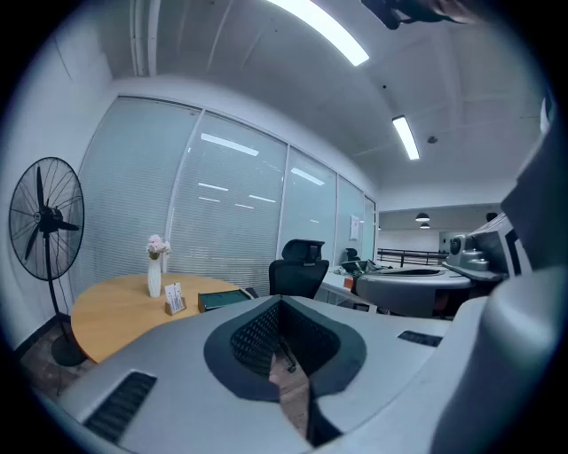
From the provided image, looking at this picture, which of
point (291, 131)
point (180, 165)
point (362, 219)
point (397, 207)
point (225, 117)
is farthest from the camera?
point (397, 207)

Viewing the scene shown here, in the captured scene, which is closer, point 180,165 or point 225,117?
point 180,165

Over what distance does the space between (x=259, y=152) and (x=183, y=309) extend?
5.277ft

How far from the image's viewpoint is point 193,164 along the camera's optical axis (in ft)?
3.447

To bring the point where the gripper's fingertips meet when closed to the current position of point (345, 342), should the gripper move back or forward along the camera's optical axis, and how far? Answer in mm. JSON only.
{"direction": "back", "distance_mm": 68}

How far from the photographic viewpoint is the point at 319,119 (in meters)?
2.147

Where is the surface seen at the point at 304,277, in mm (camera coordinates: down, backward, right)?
(389, -997, 157)

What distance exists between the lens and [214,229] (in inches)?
46.11

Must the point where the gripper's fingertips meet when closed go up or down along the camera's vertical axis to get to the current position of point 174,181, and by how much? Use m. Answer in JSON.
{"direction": "up", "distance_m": 0.462}

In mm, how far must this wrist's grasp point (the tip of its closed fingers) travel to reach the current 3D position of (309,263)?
861

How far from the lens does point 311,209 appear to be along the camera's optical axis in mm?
1885

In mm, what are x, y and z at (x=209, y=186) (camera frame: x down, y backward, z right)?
(-386, -1147, -707)

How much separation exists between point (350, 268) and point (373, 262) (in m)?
0.291

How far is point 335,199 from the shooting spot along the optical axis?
88.68 inches

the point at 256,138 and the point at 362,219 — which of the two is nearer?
the point at 256,138

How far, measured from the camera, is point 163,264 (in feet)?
2.926

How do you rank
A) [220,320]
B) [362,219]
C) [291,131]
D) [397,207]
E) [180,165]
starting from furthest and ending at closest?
[397,207] > [362,219] > [291,131] > [180,165] > [220,320]

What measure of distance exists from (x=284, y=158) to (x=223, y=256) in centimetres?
139.3

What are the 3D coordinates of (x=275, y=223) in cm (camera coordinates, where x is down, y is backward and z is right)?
(-4.9, -154.9, -10.5)

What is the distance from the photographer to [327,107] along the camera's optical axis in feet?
6.728

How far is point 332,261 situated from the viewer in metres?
2.164

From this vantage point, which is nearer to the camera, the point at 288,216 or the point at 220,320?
the point at 220,320

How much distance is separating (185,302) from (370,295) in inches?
31.50

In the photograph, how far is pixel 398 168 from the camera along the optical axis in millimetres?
3141

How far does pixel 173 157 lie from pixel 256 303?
1.480 meters

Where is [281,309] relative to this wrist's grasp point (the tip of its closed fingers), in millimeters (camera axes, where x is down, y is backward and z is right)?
(12, 12, -10)

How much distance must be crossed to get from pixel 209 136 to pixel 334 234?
2.215m
